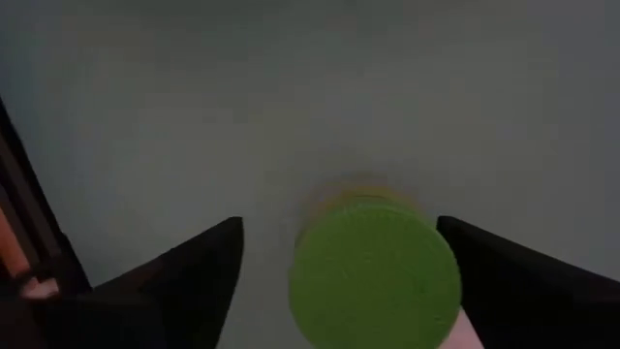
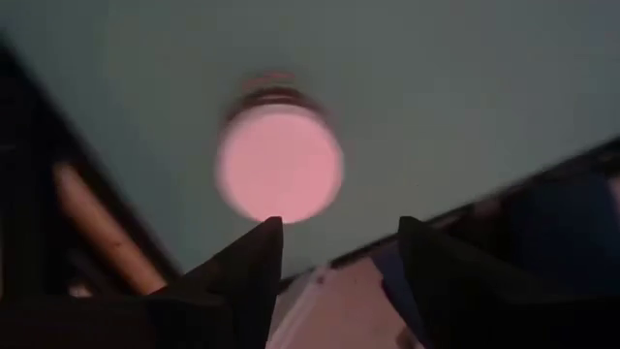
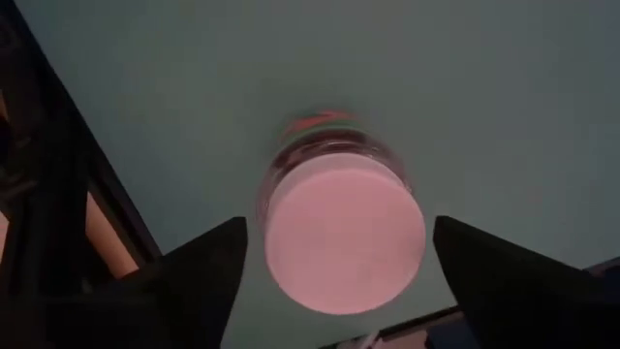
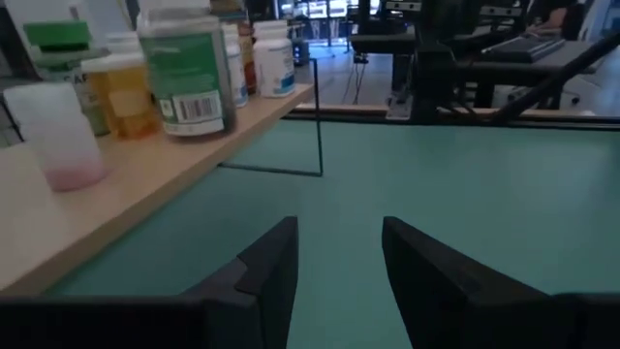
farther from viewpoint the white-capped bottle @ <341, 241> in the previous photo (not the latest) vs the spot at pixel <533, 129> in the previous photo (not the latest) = spot at pixel <533, 129> in the previous photo (not the latest)
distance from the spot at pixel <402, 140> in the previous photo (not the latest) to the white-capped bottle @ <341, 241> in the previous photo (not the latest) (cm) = 11.9
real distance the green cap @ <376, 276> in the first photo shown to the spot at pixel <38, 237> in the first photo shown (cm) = 17.6
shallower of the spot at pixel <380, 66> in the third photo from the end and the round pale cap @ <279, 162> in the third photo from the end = round pale cap @ <279, 162> in the third photo from the end
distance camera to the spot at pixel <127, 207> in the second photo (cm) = 22.1
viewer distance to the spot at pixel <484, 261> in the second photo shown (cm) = 7.1
